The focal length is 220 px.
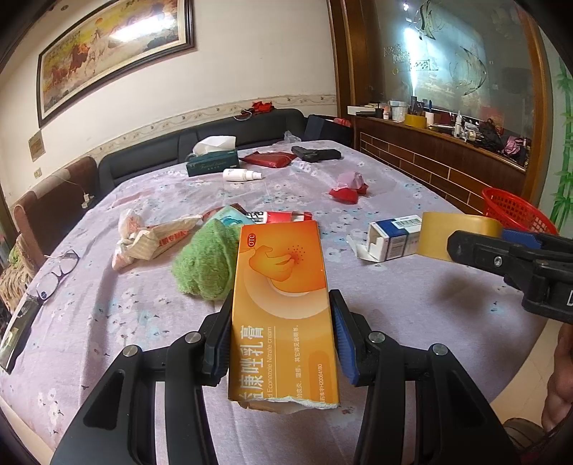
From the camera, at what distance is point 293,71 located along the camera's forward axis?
1.46m

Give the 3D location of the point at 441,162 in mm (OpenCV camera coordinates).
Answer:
(603, -293, 661)

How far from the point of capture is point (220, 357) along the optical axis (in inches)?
2.86

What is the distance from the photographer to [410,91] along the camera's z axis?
85.8 centimetres

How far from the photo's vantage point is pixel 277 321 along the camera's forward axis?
0.09 metres

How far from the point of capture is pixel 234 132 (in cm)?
145.2

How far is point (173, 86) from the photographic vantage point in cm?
131.7

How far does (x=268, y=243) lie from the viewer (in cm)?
12.2

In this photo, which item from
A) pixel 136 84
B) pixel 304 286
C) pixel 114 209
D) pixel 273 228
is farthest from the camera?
pixel 136 84

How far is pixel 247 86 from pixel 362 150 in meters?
1.06

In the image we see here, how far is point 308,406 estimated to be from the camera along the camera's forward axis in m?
0.07

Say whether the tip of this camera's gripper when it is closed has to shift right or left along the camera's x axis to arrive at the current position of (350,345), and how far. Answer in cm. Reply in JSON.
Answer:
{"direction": "right", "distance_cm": 2.5}

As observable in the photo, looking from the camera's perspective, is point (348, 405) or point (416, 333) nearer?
point (348, 405)

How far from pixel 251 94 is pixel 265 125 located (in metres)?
0.36

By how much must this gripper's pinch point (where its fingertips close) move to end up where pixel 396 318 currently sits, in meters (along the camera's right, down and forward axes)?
(0.101, 0.038, 0.041)

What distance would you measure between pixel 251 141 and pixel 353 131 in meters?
0.73

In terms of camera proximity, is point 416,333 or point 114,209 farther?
point 114,209

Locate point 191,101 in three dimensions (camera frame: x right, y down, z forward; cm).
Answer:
(-77.4, -112.4, 142.9)

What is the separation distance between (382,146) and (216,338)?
3.943 feet

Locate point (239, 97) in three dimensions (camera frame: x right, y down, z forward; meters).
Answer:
(-0.377, -1.155, 1.509)

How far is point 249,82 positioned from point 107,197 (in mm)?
1479

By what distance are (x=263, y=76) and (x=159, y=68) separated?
2.943 feet

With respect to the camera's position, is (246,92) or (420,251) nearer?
(420,251)

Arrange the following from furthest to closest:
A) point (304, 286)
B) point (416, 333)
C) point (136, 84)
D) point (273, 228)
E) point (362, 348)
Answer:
1. point (136, 84)
2. point (416, 333)
3. point (273, 228)
4. point (304, 286)
5. point (362, 348)

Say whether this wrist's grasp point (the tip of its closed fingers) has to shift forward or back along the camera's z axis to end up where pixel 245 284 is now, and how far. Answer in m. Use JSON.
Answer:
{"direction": "back", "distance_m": 0.025}

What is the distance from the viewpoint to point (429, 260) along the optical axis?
227 millimetres

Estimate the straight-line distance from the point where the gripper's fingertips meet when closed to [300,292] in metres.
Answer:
0.03
